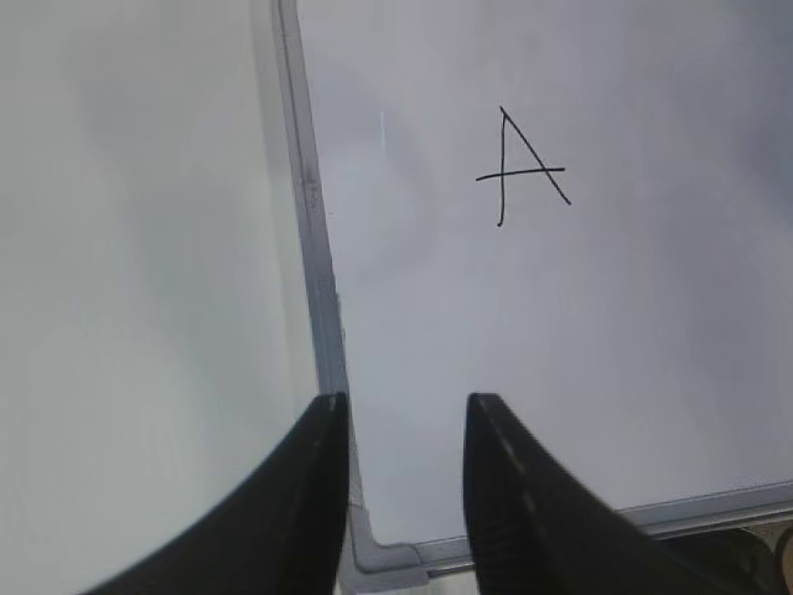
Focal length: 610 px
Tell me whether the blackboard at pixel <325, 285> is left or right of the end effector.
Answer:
left
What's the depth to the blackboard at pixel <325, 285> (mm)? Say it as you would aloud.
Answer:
three hundred seventy-four millimetres
